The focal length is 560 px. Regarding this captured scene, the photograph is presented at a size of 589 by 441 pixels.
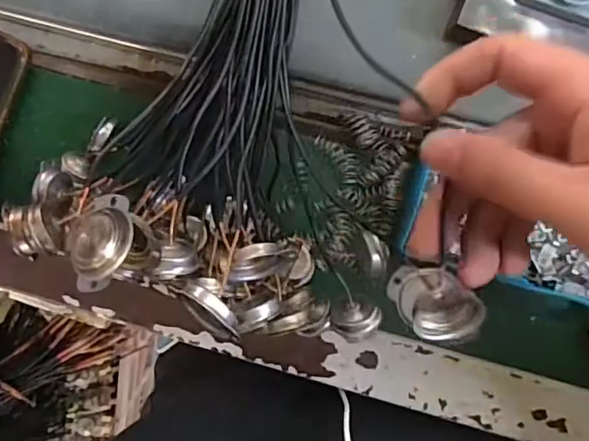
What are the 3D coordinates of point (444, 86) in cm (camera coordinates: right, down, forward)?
(5.7, -5.2, 21.6)

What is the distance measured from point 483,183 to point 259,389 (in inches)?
15.93

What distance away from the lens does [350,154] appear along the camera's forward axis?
1.069 feet

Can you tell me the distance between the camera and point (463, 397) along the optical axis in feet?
1.131

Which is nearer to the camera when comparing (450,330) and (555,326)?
(450,330)

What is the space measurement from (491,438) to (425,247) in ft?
0.586

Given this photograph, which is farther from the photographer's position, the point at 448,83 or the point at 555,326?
the point at 555,326

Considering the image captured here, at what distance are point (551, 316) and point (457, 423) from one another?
83 mm

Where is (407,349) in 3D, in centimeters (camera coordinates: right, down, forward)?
(6.5, 7.4, 34.2)

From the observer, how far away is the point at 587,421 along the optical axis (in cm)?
34.4

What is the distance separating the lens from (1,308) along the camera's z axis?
0.658 m

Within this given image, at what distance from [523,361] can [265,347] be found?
0.485 feet

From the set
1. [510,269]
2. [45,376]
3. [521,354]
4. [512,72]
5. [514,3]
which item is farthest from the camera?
[45,376]

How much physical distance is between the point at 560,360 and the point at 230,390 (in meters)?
0.306

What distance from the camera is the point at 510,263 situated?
0.225 m

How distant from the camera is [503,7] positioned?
266mm

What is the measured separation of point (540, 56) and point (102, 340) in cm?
58.8

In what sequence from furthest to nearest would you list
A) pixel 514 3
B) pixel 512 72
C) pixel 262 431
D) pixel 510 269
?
pixel 262 431, pixel 514 3, pixel 510 269, pixel 512 72

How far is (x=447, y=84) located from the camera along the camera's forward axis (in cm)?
21.5

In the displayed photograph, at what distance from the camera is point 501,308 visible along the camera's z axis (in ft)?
1.121

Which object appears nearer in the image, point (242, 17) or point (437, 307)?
point (437, 307)

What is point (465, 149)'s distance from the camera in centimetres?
20.3

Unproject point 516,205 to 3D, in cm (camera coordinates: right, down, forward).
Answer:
(7.4, -0.6, 19.6)
